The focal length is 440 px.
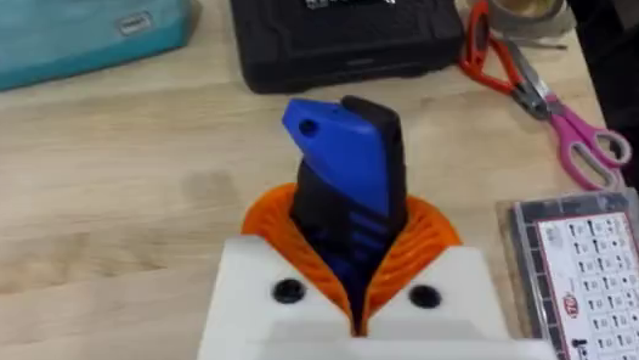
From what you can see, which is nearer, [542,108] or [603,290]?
[603,290]

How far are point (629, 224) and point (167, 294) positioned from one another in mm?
465

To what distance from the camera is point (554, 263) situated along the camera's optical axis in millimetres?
422

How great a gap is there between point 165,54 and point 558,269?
1.503 ft

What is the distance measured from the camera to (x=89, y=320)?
424mm

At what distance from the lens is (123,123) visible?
0.465 m

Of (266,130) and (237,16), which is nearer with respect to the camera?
(237,16)

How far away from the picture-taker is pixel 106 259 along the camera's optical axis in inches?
17.17

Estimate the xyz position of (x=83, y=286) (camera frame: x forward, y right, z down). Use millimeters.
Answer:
(430, -219, 99)

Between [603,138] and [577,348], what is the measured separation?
0.236m

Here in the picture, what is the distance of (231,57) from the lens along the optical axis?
0.486 m

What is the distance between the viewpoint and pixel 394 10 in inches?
17.32

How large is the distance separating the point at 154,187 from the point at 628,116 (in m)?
1.577

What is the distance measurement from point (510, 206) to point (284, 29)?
0.979 feet

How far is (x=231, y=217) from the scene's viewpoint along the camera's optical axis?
45.0 centimetres

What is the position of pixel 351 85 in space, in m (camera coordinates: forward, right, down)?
(0.486, 0.036, -0.104)

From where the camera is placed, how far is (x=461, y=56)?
48.6 centimetres

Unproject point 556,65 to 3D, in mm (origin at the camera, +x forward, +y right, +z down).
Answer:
(502, 279, -135)

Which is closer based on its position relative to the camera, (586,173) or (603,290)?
(603,290)

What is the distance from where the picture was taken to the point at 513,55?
1.618 ft

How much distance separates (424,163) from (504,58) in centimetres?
15.9
